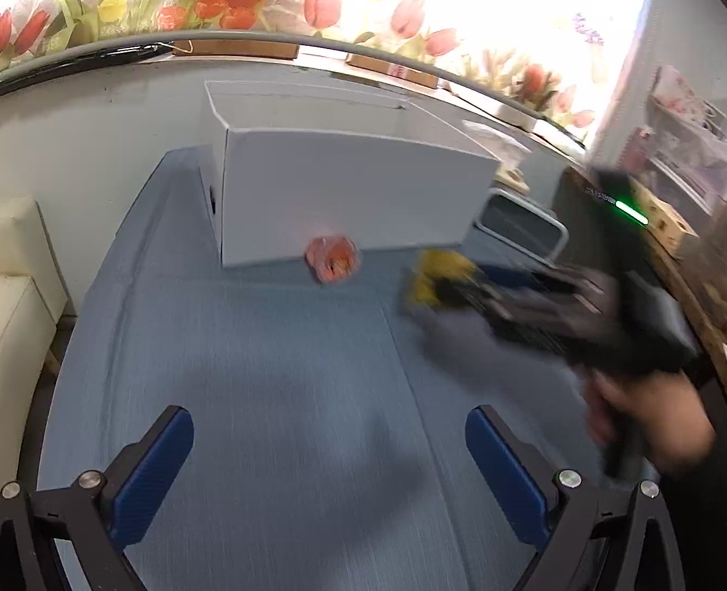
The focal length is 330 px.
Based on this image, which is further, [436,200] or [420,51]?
[420,51]

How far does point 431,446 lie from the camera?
0.649 ft

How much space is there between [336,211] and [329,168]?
4.3 cm

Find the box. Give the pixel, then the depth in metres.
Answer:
(348, 192), 0.263 metres

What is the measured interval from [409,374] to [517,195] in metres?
0.320

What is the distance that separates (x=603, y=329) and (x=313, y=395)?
173 mm

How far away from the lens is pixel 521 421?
0.763 feet

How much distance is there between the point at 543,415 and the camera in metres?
0.243

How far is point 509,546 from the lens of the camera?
6.12 inches

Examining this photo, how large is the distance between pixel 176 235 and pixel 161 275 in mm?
55

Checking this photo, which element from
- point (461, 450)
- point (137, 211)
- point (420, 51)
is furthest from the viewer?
point (420, 51)

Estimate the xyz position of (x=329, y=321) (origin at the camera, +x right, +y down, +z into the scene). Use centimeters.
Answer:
(-2.6, 2.0, 24.9)

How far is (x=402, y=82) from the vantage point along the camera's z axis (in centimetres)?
58.9

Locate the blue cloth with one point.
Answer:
(256, 369)

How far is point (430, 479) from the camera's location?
0.180m

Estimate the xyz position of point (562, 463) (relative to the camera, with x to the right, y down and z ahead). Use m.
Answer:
(0.168, 0.133, 0.211)

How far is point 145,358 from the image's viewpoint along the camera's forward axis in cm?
17.8

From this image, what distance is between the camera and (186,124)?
0.461 m
